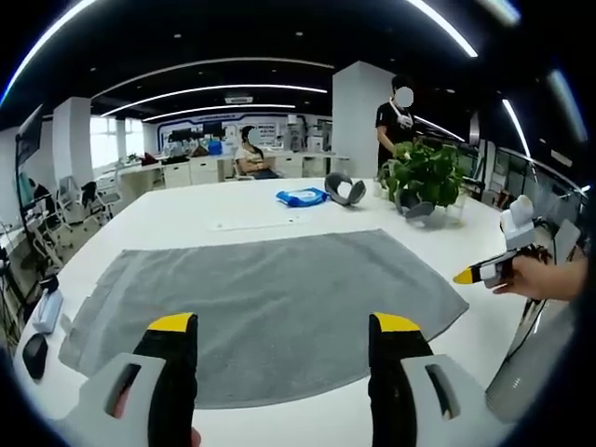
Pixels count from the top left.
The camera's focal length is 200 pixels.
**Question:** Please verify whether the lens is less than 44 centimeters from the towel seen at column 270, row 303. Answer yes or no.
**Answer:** Yes

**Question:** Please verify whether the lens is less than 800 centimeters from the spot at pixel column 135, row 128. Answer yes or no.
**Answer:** Yes

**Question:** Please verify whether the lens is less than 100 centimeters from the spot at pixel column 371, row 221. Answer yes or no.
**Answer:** Yes

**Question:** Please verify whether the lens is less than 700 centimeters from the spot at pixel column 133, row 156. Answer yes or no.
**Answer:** Yes

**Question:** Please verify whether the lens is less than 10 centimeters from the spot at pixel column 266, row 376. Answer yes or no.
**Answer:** No

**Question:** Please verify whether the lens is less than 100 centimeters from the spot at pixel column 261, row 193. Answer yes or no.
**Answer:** Yes

